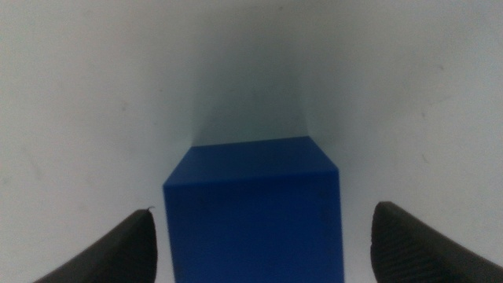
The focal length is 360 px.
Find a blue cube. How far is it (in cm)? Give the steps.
Pixel: (253, 212)
Edges: (166, 218), (340, 208)
Apparent size = sqrt((340 - 166)^2 + (218 - 208)^2) = 174 px
Physical size: about 5.3 cm
Depth = focal length * physical size / apparent size = 360 * 5.3 / 174 = 11.0 cm
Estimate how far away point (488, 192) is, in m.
0.157
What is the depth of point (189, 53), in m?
0.143
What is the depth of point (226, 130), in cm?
15.0
